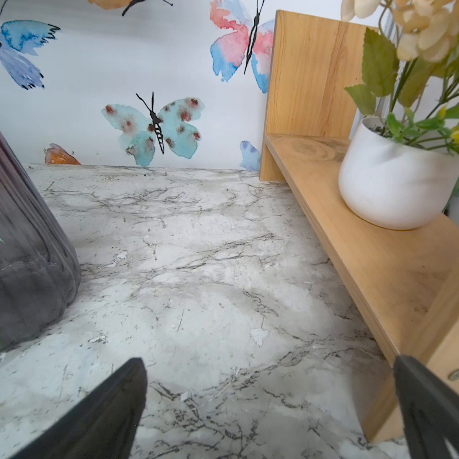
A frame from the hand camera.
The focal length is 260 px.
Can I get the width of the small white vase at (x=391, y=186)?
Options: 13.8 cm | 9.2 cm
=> 9.2 cm
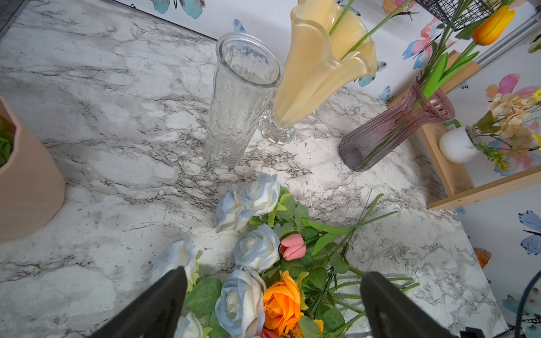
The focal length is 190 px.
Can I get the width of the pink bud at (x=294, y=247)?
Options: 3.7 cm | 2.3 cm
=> 3.7 cm
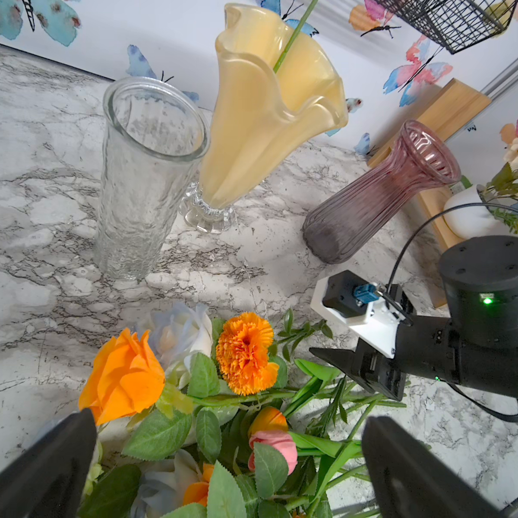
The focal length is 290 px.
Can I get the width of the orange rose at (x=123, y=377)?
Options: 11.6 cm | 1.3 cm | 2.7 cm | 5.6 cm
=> 5.6 cm
